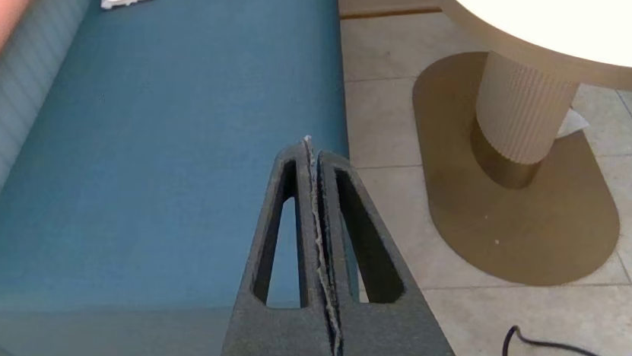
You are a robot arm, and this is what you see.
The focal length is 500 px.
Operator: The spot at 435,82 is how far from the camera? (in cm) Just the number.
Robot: 141.1
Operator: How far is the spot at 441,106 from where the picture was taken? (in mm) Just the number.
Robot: 1357
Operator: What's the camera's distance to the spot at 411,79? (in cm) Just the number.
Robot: 143.4
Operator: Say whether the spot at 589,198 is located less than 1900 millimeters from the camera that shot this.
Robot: yes
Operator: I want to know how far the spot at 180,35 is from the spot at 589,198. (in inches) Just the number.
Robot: 37.4
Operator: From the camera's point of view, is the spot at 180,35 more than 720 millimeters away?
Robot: yes
